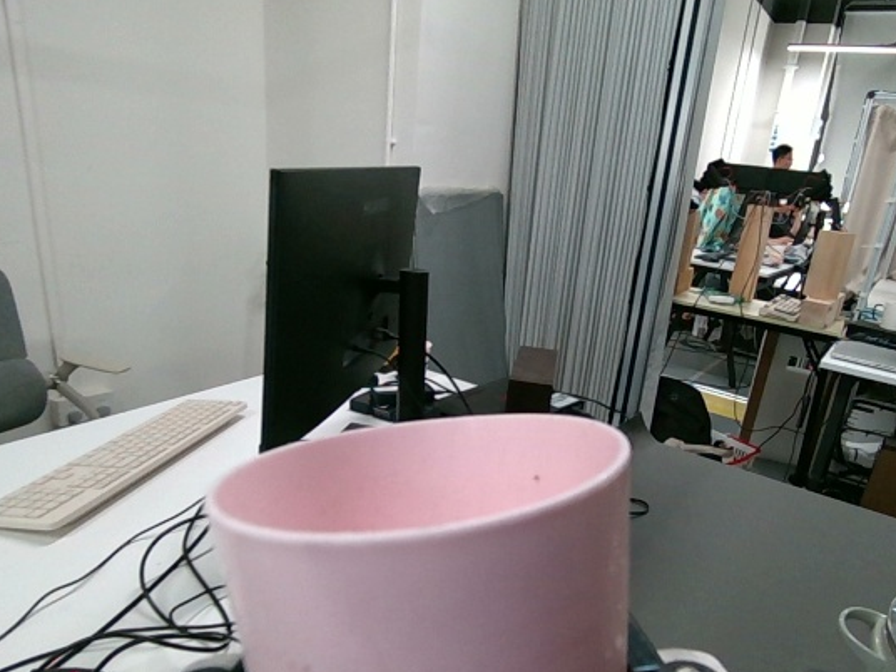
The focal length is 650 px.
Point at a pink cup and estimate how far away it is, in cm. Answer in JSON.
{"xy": [433, 585], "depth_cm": 8.2}
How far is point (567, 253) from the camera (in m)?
2.495
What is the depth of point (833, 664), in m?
0.721
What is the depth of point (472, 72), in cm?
226.9
